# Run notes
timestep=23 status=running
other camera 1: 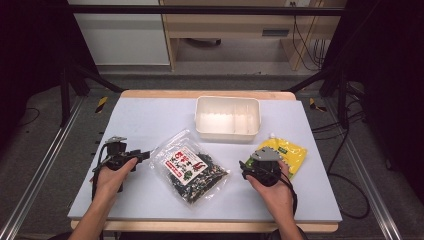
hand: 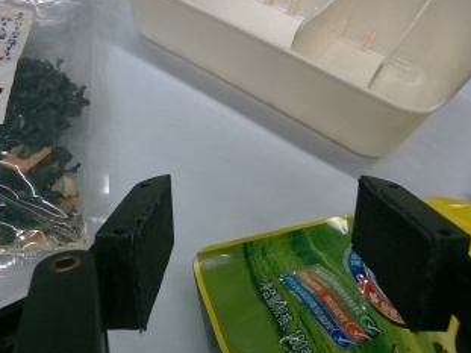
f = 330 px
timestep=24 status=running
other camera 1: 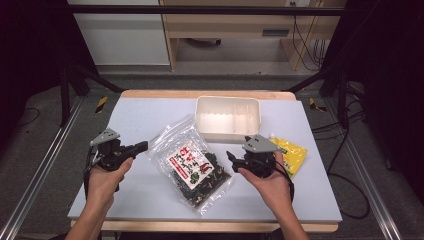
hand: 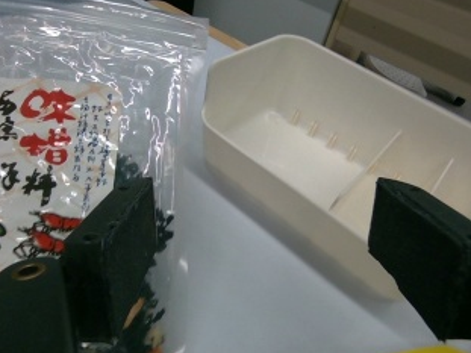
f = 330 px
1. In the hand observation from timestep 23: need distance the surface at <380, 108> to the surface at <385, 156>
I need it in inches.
2.2 inches
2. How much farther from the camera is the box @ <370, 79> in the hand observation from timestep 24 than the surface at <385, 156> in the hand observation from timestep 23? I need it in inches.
3.5 inches
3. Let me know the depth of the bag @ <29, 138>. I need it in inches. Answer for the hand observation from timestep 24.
7.4 inches
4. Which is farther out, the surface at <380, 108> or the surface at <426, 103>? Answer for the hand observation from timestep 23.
the surface at <426, 103>
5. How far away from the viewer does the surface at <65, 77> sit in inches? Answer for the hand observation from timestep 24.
8.2 inches
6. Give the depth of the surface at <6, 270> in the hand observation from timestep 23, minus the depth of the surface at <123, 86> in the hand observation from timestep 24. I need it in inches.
-3.1 inches
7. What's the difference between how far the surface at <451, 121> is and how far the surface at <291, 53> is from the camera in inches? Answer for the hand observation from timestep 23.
2.7 inches
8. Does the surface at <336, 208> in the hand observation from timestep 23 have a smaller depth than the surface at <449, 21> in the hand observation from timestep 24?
yep
